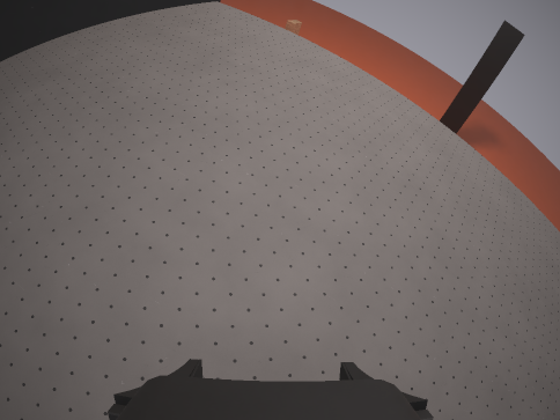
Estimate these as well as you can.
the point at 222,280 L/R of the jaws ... left
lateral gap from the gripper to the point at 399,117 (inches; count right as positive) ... 7
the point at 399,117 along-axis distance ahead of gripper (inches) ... 12
